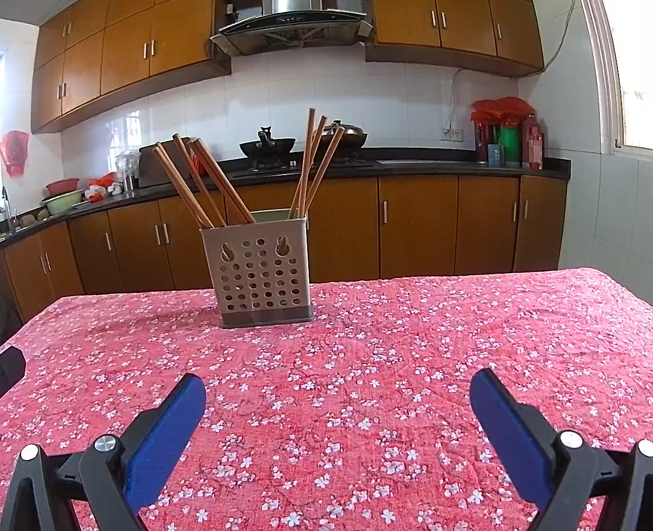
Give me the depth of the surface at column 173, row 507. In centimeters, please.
16.6 centimeters
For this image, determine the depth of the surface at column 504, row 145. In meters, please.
1.722 meters
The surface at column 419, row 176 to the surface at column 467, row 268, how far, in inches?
22.9 inches
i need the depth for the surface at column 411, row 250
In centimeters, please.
161.8 centimeters
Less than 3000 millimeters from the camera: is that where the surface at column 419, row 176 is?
yep
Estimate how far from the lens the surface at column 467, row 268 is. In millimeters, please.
1650 millimeters
